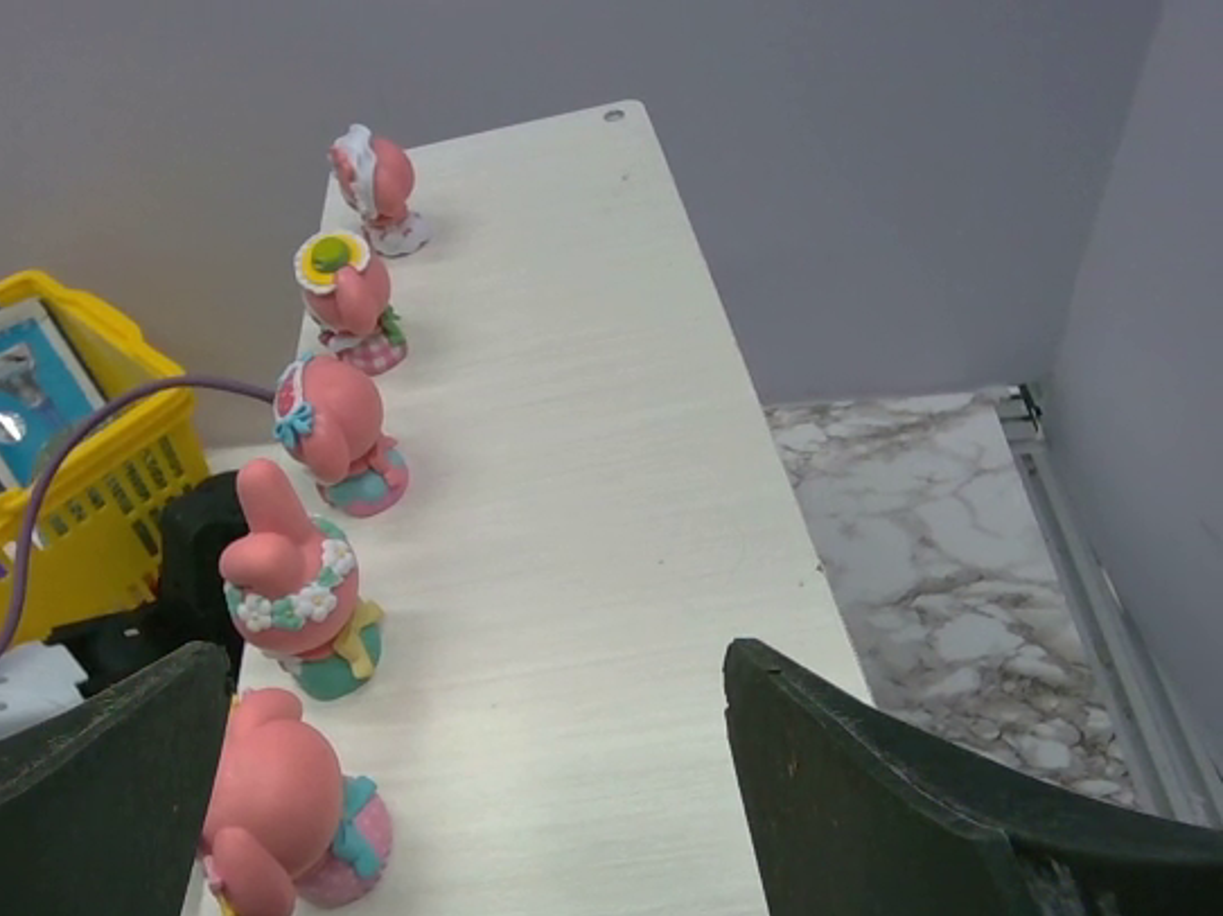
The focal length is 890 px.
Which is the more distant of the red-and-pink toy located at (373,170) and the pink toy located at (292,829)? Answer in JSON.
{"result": "red-and-pink toy"}

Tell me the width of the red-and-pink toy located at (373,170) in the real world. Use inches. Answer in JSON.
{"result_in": 1.4}

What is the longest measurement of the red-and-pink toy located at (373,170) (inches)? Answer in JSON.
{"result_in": 2.6}

